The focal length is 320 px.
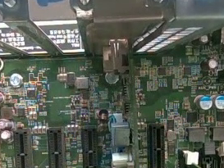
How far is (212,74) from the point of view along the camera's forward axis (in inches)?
8.00

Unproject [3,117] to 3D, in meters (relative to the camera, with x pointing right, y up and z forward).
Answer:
(-0.066, -0.021, 0.194)

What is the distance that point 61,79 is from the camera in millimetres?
198

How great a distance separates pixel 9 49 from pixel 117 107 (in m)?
0.07

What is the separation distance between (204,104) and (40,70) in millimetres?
101

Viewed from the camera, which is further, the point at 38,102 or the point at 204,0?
the point at 38,102

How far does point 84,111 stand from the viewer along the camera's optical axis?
199 mm

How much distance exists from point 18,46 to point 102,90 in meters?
0.06

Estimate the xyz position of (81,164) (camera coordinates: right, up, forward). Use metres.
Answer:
(-0.019, -0.051, 0.198)

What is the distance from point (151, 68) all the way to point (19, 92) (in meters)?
0.08

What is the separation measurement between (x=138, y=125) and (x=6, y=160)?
3.34 inches

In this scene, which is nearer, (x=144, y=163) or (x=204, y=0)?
(x=204, y=0)

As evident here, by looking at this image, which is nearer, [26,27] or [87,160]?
[26,27]

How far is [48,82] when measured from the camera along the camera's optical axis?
198 mm

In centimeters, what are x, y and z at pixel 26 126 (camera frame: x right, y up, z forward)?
(-5.3, -2.6, 19.6)

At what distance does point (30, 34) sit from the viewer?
0.12 m

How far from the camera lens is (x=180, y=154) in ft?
0.66

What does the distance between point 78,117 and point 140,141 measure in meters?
0.04

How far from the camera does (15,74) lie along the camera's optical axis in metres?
0.20

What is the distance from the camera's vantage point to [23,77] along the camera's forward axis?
0.646ft

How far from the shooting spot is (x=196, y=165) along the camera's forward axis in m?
0.18
